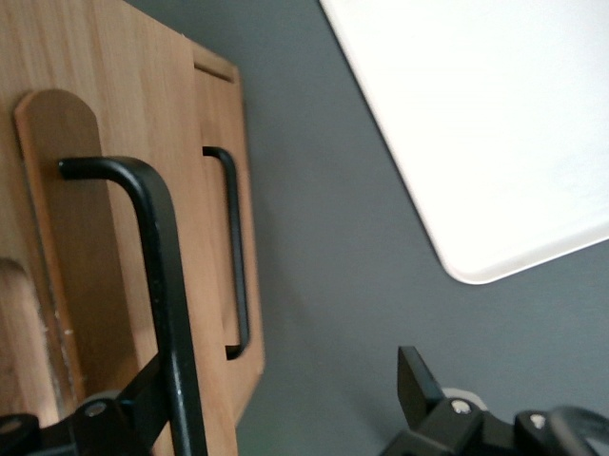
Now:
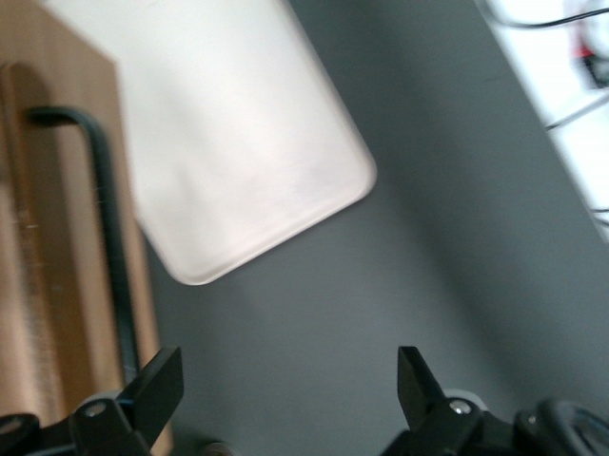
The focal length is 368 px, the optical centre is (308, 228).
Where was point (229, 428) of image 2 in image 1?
hidden
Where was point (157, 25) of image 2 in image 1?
out of view
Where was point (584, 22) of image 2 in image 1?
out of view
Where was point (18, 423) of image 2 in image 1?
on the gripper
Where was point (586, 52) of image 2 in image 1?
out of view
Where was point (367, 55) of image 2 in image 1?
out of view
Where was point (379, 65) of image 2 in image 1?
out of view
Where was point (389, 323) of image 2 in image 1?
out of view
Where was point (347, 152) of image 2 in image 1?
out of view
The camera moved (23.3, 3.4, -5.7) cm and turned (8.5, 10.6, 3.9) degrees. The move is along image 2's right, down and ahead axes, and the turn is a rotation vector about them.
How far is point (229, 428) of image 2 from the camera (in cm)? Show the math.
Same point in image 1: hidden, so can't triangulate
Depth ~ 47.1 cm
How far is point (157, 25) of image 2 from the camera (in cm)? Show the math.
Same point in image 1: out of view, so can't triangulate
Depth ~ 42.8 cm
